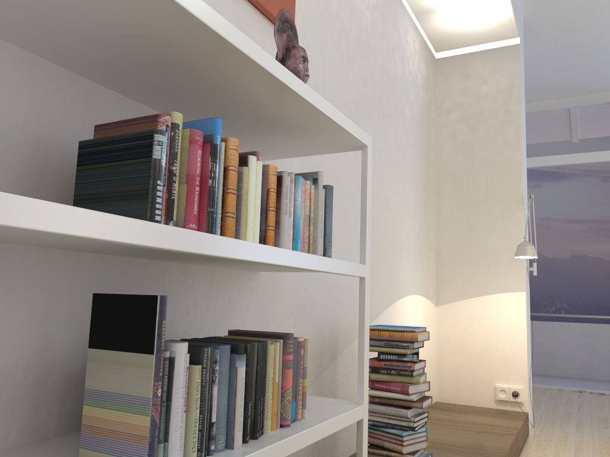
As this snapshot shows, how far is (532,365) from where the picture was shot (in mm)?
7433

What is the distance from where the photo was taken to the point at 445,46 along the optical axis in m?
4.68

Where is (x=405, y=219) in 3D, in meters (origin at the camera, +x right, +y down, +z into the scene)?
(0.72, -0.07, 3.79)

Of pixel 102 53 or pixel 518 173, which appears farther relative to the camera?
pixel 518 173

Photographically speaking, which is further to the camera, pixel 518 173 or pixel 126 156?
pixel 518 173

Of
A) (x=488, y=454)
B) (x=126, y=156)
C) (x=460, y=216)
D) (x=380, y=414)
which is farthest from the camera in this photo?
(x=460, y=216)

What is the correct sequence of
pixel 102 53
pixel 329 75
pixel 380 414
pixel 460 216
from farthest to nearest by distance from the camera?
pixel 460 216 > pixel 329 75 > pixel 380 414 > pixel 102 53

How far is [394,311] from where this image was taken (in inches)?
138

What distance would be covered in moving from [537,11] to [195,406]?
486cm

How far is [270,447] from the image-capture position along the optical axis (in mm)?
1230

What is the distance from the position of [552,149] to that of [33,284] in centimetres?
1306

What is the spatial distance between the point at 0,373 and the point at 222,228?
0.56 m

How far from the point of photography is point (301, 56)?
176 centimetres

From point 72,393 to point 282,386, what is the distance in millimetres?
523

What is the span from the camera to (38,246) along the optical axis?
120cm

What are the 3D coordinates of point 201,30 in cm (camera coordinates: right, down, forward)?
(-22, -41, 109)

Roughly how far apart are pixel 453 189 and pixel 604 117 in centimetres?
381

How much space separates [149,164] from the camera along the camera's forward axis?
0.99 m

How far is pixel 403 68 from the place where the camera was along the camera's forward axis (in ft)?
12.7

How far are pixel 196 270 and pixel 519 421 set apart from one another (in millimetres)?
3017

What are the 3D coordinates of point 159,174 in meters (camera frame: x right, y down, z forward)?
(-0.27, -0.10, 0.99)

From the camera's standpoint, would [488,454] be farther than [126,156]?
Yes

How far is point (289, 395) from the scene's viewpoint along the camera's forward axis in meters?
1.42
